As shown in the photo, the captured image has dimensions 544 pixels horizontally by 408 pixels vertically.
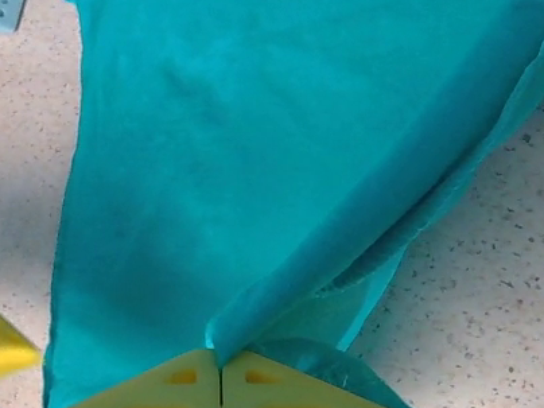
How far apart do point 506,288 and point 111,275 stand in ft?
0.876

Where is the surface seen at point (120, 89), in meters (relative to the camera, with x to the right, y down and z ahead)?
(-0.124, -0.093, 0.416)

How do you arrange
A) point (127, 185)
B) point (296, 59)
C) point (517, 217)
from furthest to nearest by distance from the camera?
point (127, 185), point (296, 59), point (517, 217)

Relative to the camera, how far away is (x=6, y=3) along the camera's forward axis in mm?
505

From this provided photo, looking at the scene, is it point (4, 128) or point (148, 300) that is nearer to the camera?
point (148, 300)

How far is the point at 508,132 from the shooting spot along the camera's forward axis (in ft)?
0.851

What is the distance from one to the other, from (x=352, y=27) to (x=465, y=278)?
153mm

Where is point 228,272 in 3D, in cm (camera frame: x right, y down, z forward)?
(-2.8, 4.3, 33.4)

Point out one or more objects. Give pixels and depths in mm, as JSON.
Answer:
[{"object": "teal cloth", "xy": [321, 256], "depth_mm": 118}]

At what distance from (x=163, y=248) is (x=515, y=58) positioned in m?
0.242

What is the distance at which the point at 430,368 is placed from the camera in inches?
10.51

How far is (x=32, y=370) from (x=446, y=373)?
338 mm

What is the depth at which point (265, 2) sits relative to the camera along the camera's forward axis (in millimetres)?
347

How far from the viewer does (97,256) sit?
403 mm

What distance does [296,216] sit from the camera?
31.3cm

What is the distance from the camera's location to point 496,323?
0.254 meters

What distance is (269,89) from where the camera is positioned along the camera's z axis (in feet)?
1.100

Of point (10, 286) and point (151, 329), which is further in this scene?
point (10, 286)
